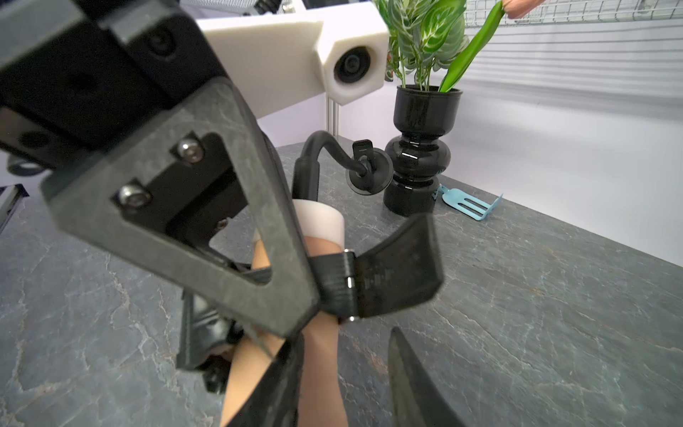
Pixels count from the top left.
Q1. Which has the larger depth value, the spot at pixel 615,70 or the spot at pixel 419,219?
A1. spot at pixel 615,70

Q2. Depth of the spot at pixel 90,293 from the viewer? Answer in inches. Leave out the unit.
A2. 10.6

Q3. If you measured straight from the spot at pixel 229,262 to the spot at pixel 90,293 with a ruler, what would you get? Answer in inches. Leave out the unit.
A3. 12.7

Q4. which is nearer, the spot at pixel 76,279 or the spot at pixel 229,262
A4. spot at pixel 229,262

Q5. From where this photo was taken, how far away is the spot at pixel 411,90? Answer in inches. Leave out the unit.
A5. 13.2

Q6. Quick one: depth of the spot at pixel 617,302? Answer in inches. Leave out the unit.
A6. 10.7

